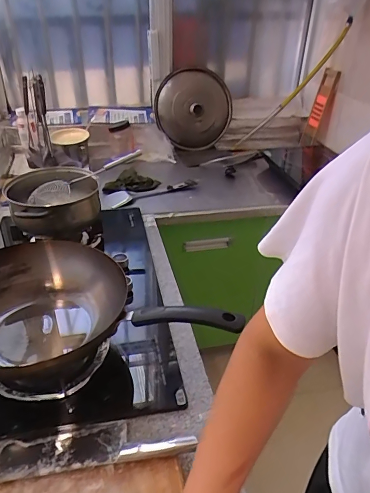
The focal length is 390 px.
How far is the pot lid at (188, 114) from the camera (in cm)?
161.7
